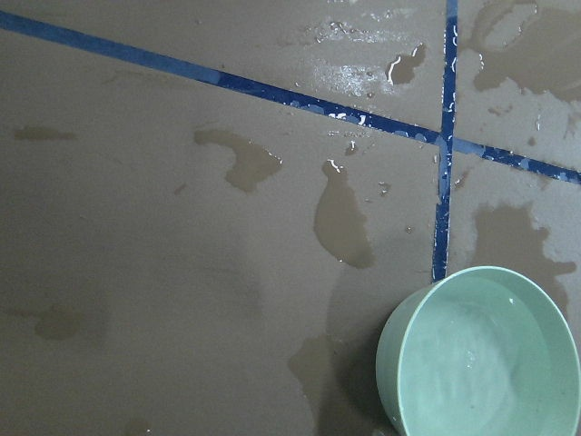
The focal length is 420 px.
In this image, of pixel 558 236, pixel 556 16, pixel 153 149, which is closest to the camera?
pixel 153 149

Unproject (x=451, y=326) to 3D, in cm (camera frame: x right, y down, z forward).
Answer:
(9.9, 6.5, 26.0)

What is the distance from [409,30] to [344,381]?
0.789ft

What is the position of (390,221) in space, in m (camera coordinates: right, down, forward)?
(0.064, 0.000, 0.270)

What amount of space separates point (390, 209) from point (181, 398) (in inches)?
6.51

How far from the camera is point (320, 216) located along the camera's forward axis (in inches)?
10.10

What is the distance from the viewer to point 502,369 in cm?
26.1

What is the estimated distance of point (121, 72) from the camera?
23.5cm

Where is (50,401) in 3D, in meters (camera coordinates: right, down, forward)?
(-0.115, 0.087, 0.201)

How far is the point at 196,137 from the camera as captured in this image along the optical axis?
242mm

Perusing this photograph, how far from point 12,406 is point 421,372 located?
0.704 feet

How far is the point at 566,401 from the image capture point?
0.240m

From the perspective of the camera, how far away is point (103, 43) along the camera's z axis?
234 mm

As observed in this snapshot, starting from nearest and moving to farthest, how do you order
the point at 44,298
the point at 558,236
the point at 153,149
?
the point at 44,298 < the point at 153,149 < the point at 558,236

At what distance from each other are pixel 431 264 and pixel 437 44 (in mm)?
159

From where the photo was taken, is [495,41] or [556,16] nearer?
[495,41]

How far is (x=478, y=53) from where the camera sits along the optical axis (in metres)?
0.314

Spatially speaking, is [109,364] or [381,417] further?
[381,417]

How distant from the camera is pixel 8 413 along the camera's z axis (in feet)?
0.642

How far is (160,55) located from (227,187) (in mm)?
85

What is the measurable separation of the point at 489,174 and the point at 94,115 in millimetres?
258

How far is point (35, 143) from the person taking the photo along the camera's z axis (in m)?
0.216

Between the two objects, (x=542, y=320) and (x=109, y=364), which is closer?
(x=109, y=364)
